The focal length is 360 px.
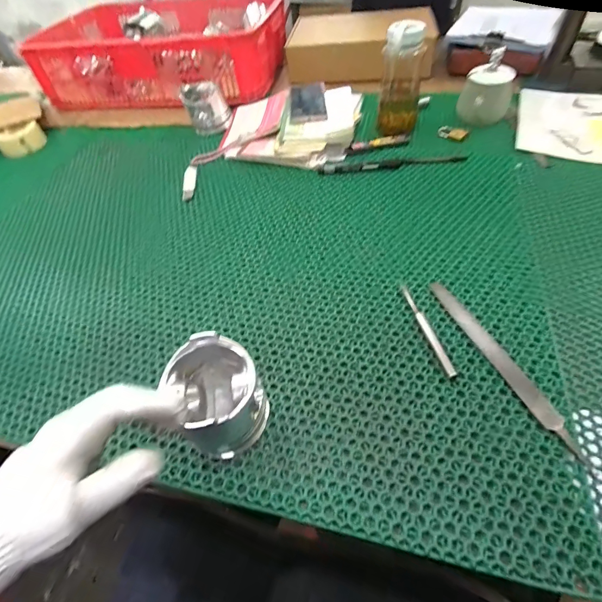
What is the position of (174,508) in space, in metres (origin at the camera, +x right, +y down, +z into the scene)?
(-0.174, 0.285, 0.490)

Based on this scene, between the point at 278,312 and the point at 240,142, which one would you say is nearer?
the point at 278,312

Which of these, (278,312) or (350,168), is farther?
(350,168)

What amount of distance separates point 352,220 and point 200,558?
503mm

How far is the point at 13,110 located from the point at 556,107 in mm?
1295

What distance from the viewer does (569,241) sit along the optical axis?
0.500 m

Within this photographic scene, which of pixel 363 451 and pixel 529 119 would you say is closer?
pixel 363 451

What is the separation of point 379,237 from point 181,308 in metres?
0.302

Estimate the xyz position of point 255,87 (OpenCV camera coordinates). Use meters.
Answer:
(-0.107, -0.502, 0.839)

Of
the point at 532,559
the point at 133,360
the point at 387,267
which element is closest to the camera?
the point at 532,559

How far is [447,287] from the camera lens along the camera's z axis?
46.4 centimetres

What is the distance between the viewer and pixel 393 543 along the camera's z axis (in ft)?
0.977

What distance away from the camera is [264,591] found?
0.422 metres

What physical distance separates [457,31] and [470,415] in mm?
926

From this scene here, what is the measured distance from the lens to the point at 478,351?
0.398m

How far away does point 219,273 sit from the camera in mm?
520

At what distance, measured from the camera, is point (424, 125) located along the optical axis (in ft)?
2.390

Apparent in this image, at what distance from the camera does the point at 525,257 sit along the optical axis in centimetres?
48.4

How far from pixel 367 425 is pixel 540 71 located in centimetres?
89.5

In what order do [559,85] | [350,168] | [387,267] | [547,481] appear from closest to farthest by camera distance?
[547,481] → [387,267] → [350,168] → [559,85]

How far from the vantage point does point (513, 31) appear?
32.72 inches

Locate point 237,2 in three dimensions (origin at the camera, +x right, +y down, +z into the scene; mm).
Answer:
(-187, -872, 1046)

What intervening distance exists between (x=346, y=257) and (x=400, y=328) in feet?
0.461
